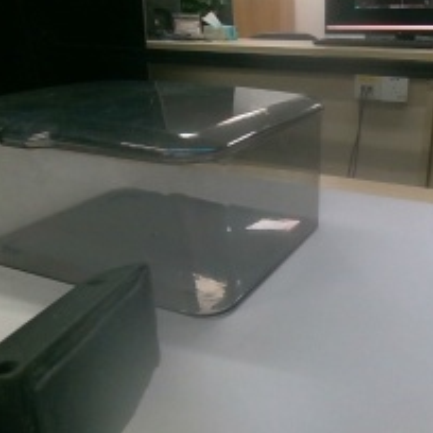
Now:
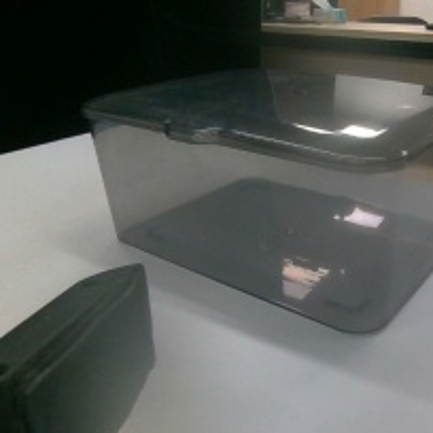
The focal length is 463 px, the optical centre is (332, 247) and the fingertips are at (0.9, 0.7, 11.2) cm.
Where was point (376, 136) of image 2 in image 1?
[207, 132]
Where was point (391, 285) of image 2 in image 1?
[238, 270]
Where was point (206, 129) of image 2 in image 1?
[40, 134]
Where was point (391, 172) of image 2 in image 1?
[219, 164]
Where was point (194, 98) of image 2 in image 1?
[35, 107]
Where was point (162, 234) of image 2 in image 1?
[19, 247]
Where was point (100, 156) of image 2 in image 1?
out of view
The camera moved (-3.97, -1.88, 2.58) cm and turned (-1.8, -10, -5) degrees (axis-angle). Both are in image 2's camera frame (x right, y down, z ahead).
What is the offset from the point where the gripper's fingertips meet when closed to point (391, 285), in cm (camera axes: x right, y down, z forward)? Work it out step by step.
Same point in image 1: (238, 270)
Lens distortion: small
With the camera's turn undone = (238, 270) rotated by (1.8, 10, 5) degrees = (319, 250)
Disparity in x = 319 - 391 = -72 px
Pixels from centre = 319 - 332 = -13 px
Depth = (focal length * move right - pixels from centre * move ahead) / disparity = (463 * (-3.97) - (-13) * 2.58) / (-72) = (-1838.11 - (-33.54)) / (-72) = -1804.57 / (-72) = 25.1 cm
Right of the camera = (x - centre x) * depth / focal length = (391 - 332) * 25.1 / 463 = 3.2 cm
Down from the camera = (y - centre y) * depth / focal length = (285 - 247) * 25.1 / 463 = 2.1 cm
Offset = (right, down, depth) - fingertips = (3.2, 2.1, 25.1) - (0.9, 0.7, 11.2) = (2.3, 1.4, 13.9) cm
Would the fingertips close on that exact spot? no
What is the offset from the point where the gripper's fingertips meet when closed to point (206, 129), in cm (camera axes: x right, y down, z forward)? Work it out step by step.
Same point in image 1: (40, 134)
Lens distortion: small
With the camera's turn undone = (40, 134) rotated by (1.8, 10, 5) degrees = (151, 109)
Disparity in x = 151 - 206 = -55 px
Pixels from centre = 151 - 332 = -181 px
Depth = (focal length * move right - pixels from centre * move ahead) / disparity = (463 * (-3.97) - (-181) * 2.58) / (-55) = (-1838.11 - (-466.98)) / (-55) = -1371.13 / (-55) = 24.9 cm
Right of the camera = (x - centre x) * depth / focal length = (206 - 332) * 24.9 / 463 = -6.8 cm
Down from the camera = (y - centre y) * depth / focal length = (129 - 247) * 24.9 / 463 = -6.3 cm
Offset = (right, down, depth) - fingertips = (-6.8, -6.3, 24.9) - (0.9, 0.7, 11.2) = (-7.7, -7.0, 13.7) cm
Would the fingertips close on that exact spot? no
